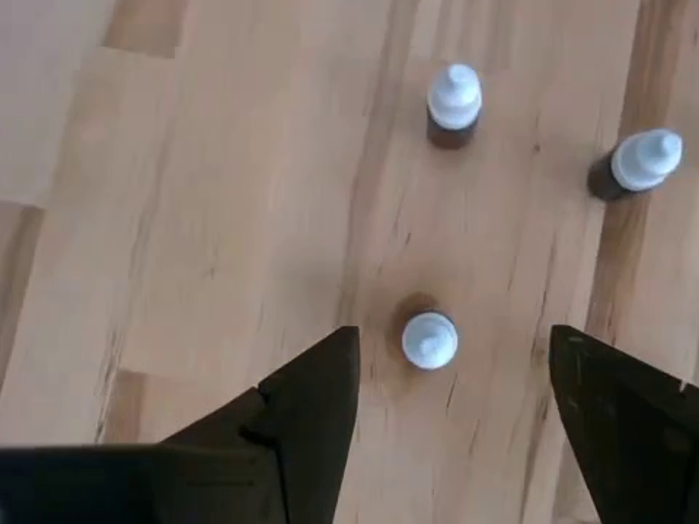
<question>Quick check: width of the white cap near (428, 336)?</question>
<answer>The white cap near (428, 336): about 1.8 cm.</answer>
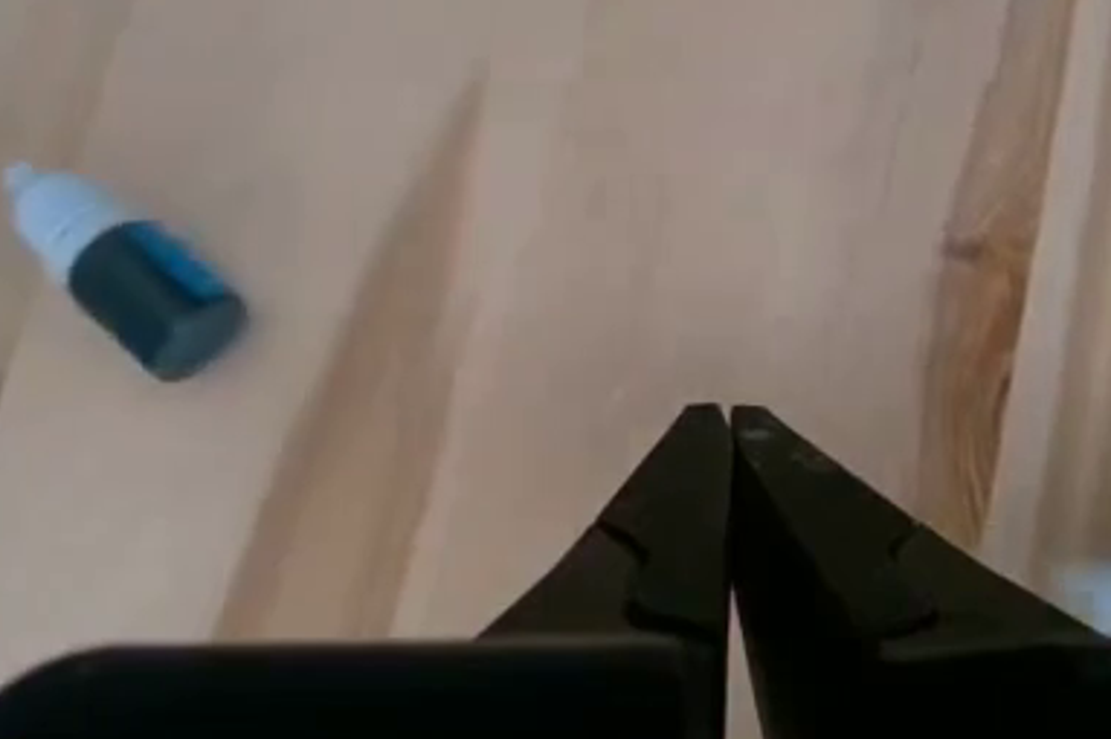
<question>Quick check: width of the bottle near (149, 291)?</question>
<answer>The bottle near (149, 291): about 1.8 cm.</answer>
